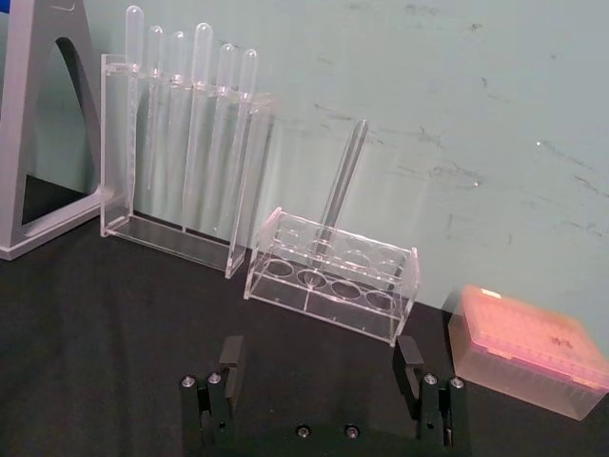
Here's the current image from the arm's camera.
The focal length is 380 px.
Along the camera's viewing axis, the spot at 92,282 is 14 in out.
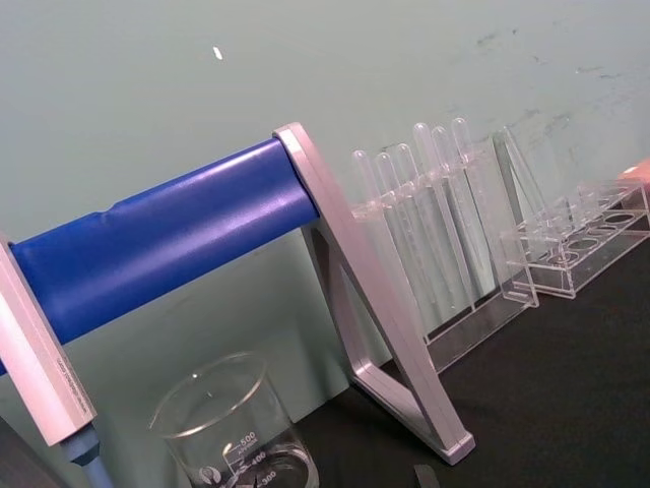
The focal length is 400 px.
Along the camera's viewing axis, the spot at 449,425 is 13 in out.
